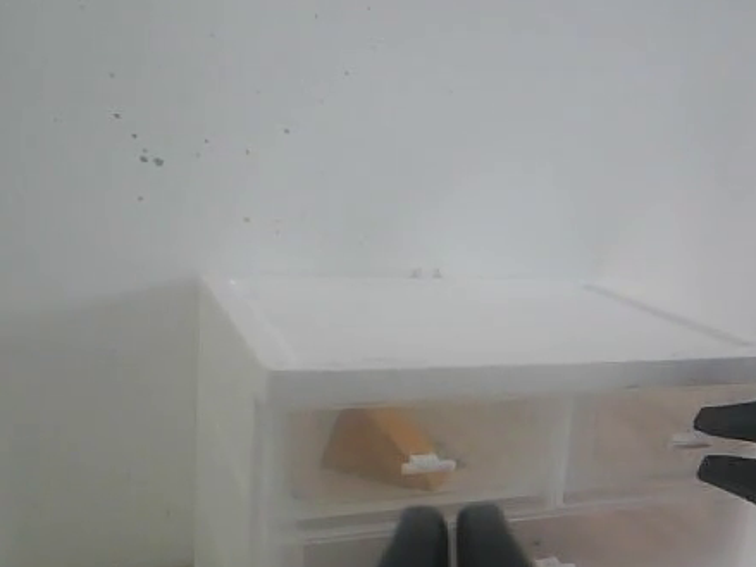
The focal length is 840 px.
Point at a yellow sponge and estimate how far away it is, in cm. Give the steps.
Location: (376, 443)
Opposite edges: (384, 483), (403, 412)
Size in pixels = sqrt((403 - 384)**2 + (483 - 412)**2) = 73 px
Real size ~ 3.9 cm
Distance = focal length * real size / size in pixels = 840 * 3.9 / 73 = 44.9 cm
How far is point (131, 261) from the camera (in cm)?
56.5
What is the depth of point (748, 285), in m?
0.755
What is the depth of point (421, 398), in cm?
42.6
